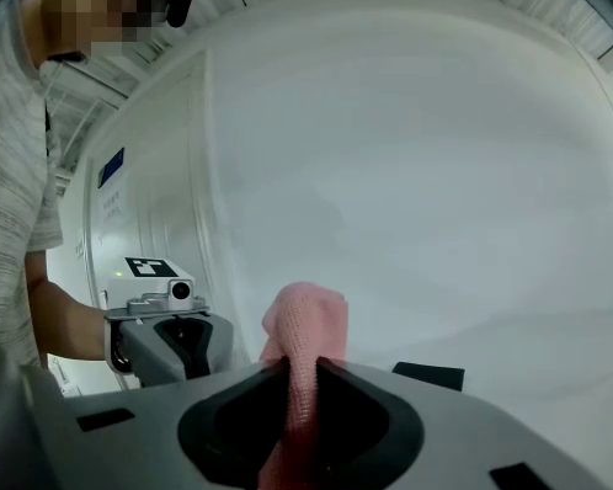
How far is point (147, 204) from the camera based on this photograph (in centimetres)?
59.3

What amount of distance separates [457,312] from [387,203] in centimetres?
35.2

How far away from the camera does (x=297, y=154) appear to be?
0.494 meters

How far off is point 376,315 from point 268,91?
75.4 centimetres

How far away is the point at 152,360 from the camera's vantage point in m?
0.075

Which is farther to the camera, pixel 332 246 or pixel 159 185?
pixel 159 185

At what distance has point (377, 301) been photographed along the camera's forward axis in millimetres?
447

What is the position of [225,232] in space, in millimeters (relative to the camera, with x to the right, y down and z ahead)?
(-237, -41, 523)

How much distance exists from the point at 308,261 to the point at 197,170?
1.562ft

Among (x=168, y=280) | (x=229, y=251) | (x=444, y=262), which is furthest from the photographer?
(x=229, y=251)

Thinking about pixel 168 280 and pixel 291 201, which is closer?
pixel 168 280

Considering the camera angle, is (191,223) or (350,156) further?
(191,223)

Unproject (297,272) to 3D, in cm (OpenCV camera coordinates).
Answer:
(-2.4, 7.3, 48.3)

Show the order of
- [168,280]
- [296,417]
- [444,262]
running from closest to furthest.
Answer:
[296,417], [168,280], [444,262]

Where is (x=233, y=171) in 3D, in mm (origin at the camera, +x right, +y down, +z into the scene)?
(-219, -224, 527)

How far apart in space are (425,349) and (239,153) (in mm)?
782

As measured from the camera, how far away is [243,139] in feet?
1.727

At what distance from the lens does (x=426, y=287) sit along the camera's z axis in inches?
16.77

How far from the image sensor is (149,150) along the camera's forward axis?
0.610 metres

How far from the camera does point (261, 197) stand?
50.7cm

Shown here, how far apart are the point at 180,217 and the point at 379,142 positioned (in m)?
0.653

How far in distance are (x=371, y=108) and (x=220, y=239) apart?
1.905 ft

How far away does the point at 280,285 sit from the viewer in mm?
489
